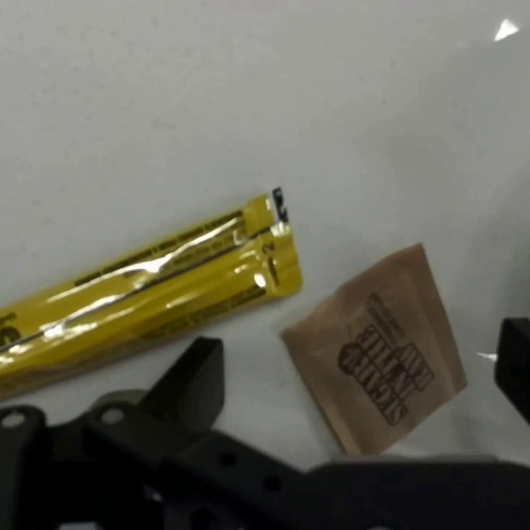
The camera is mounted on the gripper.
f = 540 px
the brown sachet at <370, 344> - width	50mm
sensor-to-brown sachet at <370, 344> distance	165mm
